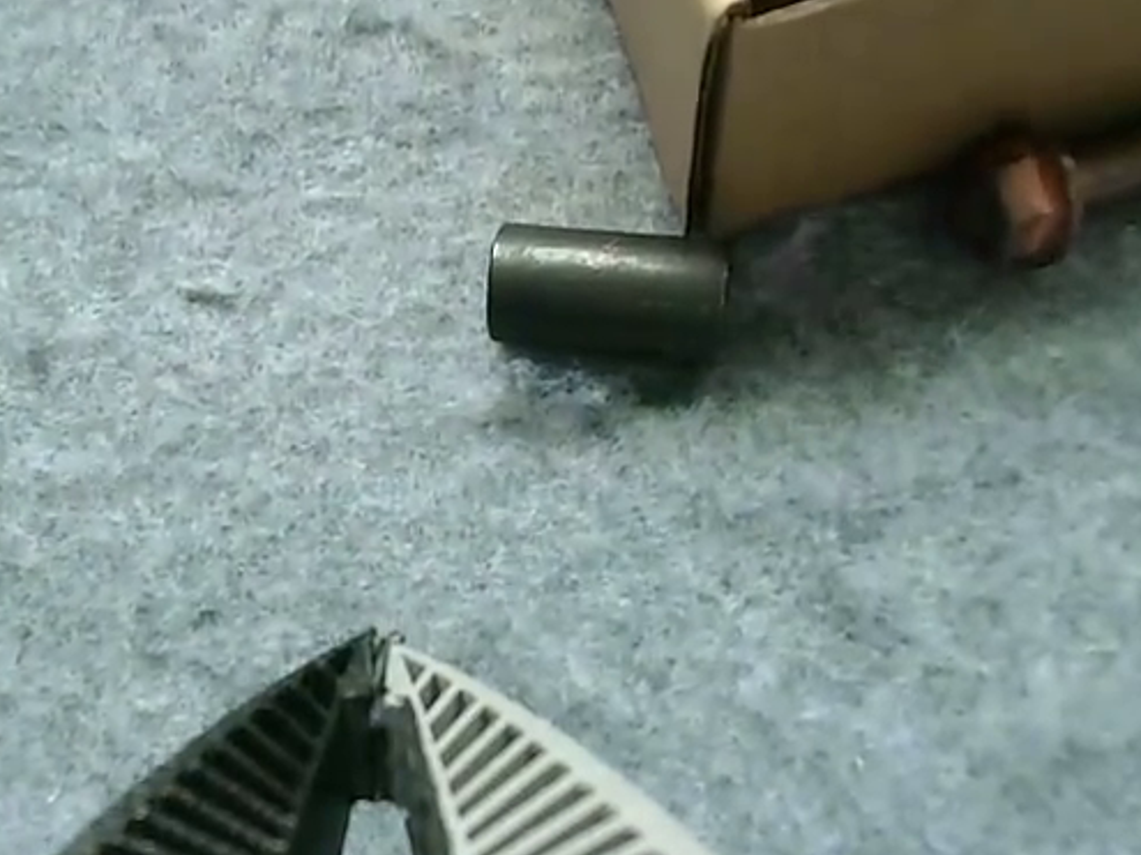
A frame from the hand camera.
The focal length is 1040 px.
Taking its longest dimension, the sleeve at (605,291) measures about 3 cm.
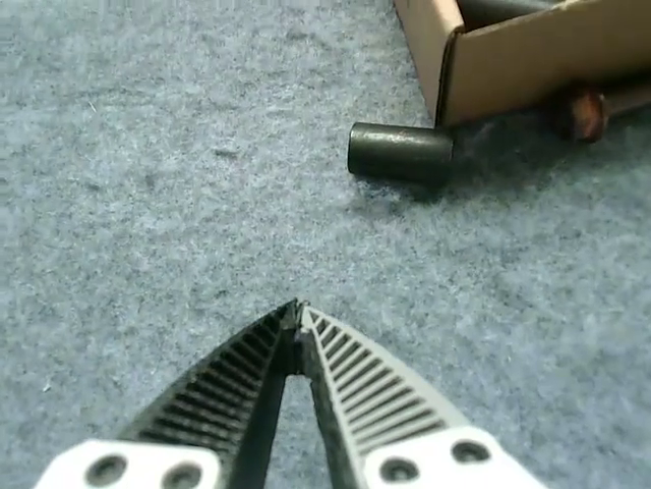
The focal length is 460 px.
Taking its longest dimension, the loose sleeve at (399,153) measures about 3 cm.
